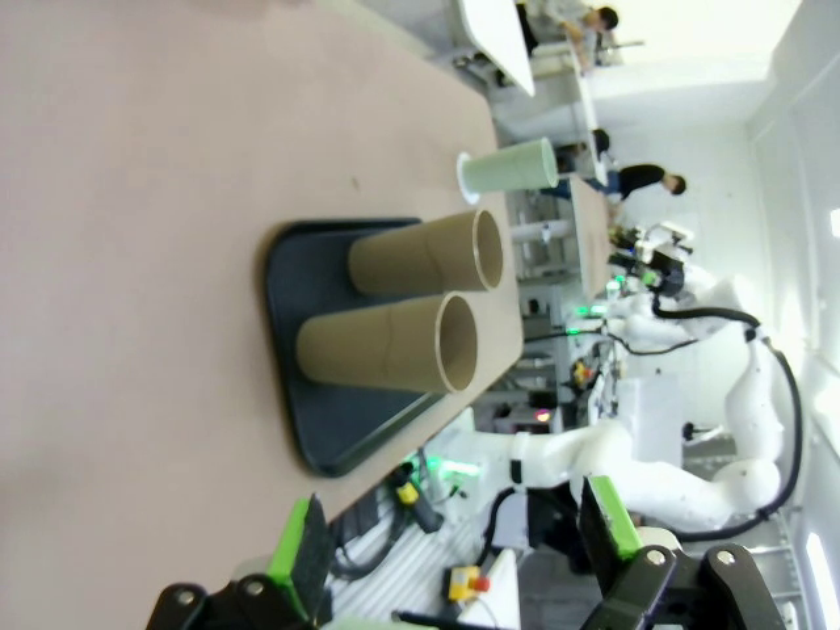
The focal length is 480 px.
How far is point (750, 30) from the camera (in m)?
2.673
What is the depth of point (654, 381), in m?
2.268
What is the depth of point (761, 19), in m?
2.572
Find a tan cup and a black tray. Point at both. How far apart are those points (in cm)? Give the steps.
Tan cup: at (412, 344), depth ≈ 37.2 cm
Black tray: at (343, 423), depth ≈ 50.6 cm
Difference in the image plane ≈ 12.0 cm
Depth difference = 50.6 − 37.2 = 13.4 cm
Total distance = √(difference in the image plane² + depth difference²) = √(12.0² + 13.4²) = 18.0 cm
